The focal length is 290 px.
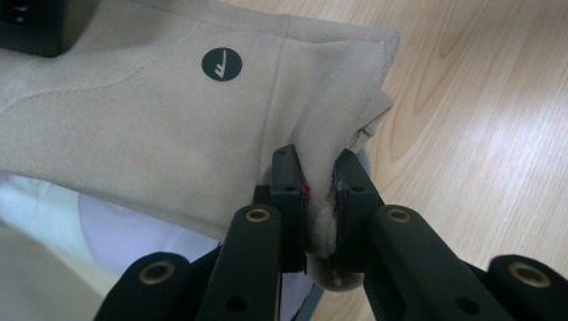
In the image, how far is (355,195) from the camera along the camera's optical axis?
0.075 meters

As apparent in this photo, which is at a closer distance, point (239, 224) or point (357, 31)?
point (239, 224)

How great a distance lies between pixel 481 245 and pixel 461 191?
0.035 metres

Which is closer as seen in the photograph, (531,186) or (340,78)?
(340,78)

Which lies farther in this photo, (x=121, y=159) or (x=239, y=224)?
(x=121, y=159)

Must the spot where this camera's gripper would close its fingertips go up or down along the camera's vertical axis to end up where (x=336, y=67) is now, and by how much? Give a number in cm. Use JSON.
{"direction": "up", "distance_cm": 4.7}

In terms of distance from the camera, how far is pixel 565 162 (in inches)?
7.19

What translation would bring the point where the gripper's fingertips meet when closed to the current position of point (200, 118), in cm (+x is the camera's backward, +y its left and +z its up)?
(-1.2, 4.6, 2.6)

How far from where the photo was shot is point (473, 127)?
0.201 meters

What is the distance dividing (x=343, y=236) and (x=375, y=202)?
1.3cm

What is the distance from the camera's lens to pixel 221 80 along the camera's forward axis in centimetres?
13.4

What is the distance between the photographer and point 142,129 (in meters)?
0.126

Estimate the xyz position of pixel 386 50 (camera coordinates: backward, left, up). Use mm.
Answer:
(-124, -44, 47)

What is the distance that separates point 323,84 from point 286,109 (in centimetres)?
1.8

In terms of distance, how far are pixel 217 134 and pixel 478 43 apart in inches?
8.32

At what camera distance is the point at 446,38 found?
0.222 meters

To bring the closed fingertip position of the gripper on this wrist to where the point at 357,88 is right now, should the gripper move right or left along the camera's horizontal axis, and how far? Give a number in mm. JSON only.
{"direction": "right", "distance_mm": 19}

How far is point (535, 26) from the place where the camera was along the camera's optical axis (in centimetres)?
20.8

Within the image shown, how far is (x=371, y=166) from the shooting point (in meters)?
0.211

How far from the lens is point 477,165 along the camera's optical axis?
0.638 feet

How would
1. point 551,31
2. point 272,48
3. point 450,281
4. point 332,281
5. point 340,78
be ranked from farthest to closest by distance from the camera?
1. point 551,31
2. point 272,48
3. point 340,78
4. point 332,281
5. point 450,281

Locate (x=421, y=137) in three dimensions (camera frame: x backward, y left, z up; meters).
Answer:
(-0.208, -0.098, 0.017)

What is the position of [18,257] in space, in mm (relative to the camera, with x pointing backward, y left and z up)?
(-233, 215, -78)

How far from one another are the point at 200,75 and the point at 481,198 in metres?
0.188

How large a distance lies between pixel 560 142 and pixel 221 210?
21.9 cm

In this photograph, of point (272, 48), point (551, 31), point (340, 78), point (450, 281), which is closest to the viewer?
point (450, 281)

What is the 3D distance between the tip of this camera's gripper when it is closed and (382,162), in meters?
0.114
